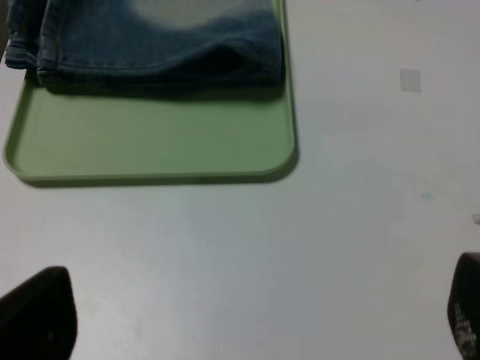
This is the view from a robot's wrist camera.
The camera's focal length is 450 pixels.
Prompt: Is the target, the gathered denim, left or right of where the fingers are?
[A] left
[B] right
Response: [A] left

Prompt: Left or right of the gripper: the tray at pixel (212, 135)?
[A] left
[B] right
Response: [A] left

Prompt: How far is it, along the gripper's heading, from the fingertips to the tray?
[A] 29.5 centimeters
[B] 104.1 centimeters
[C] 195.6 centimeters
[D] 55.4 centimeters
Response: [A] 29.5 centimeters

